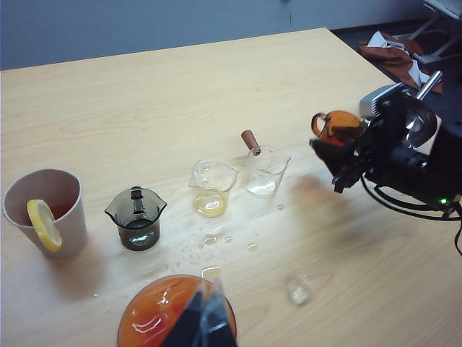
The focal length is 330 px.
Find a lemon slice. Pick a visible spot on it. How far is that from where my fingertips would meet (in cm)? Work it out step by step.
Where the fingertips would meet: at (205, 305), depth ≈ 9.5 cm
Lemon slice: at (40, 215), depth ≈ 30.1 cm
Ahead = object depth - fingertip depth = 30.1 - 9.5 = 20.6 cm
Right of the fingertips ≈ -17.0 cm
Down from the fingertips ≈ -0.1 cm
Straight-line distance = √(ahead² + right² + down²) = √(20.6² + (-17.0)² + (-0.1)²) = 26.7 cm
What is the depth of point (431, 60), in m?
2.701
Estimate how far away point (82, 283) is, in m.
0.381
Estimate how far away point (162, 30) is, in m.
1.939
